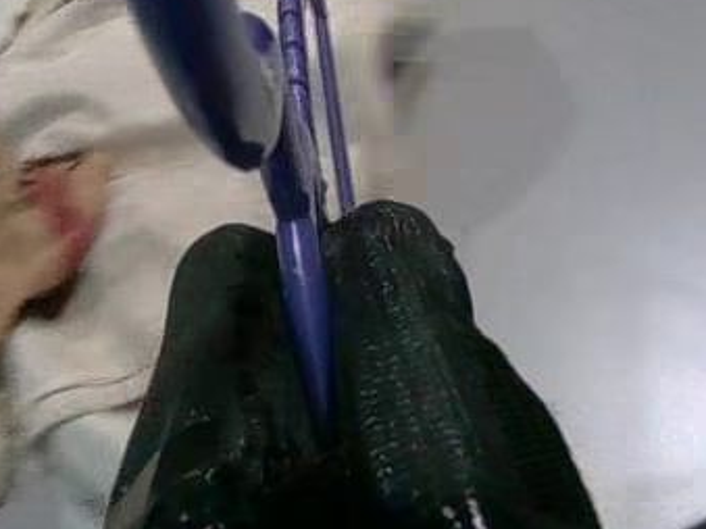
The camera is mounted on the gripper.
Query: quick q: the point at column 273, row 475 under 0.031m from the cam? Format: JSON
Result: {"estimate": false}
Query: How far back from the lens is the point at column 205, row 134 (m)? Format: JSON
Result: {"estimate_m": 0.070}
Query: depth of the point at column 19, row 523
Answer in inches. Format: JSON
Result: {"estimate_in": 9.6}
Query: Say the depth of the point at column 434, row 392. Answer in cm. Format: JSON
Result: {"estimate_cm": 6.6}
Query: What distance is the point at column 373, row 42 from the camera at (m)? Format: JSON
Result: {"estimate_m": 0.366}
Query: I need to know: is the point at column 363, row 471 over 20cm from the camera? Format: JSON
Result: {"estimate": false}
